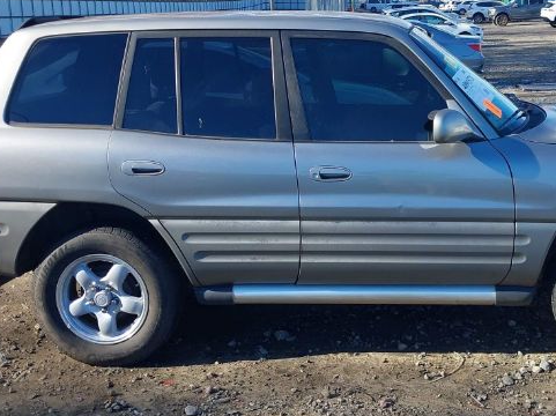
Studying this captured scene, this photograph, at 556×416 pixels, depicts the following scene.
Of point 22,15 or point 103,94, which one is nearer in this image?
point 103,94

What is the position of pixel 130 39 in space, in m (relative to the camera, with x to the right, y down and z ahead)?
(-0.81, -0.92, 4.42)

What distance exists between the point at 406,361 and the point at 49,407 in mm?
1854

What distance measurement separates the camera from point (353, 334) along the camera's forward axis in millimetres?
4788

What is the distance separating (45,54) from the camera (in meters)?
4.49

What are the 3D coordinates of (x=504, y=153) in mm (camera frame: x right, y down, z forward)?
(1155, -279, 4004)

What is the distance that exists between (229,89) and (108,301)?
1.31 metres

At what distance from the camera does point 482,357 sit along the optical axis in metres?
4.40

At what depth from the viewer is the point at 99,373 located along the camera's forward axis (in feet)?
14.7

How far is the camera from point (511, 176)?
3954 millimetres

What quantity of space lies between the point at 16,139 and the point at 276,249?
1.50m

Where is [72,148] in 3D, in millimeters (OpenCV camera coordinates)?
(-1074, -315, 4289)

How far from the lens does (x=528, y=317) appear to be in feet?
16.0

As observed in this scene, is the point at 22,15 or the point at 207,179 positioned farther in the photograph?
the point at 22,15

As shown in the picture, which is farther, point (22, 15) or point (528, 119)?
point (22, 15)

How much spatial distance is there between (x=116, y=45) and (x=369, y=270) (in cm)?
185

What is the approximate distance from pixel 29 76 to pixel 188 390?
6.23 ft

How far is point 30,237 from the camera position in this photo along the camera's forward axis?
4.45 meters

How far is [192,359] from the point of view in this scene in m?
4.56

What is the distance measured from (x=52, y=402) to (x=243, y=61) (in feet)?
6.54

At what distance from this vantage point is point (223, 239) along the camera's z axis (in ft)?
13.8
